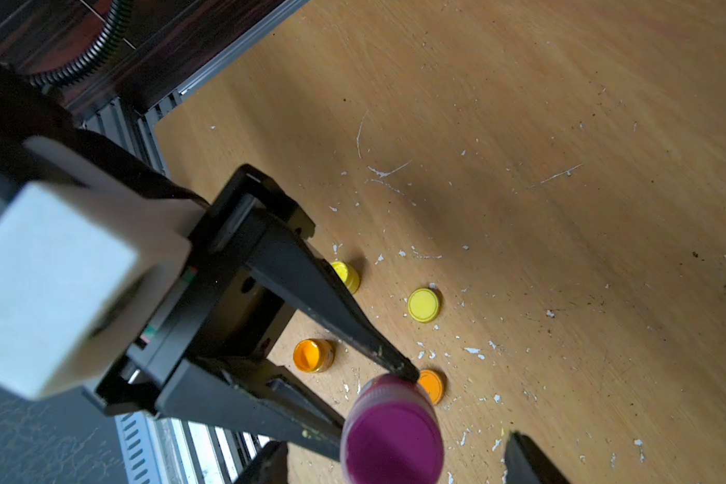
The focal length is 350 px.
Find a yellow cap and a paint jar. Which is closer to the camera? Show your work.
Yellow cap: pixel (425, 305), depth: about 36.1 cm
Paint jar: pixel (390, 437), depth: about 11.1 cm
Depths: 11.1 < 36.1
Closer: paint jar
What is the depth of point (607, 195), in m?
0.35
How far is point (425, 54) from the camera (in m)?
0.46
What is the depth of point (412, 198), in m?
0.41
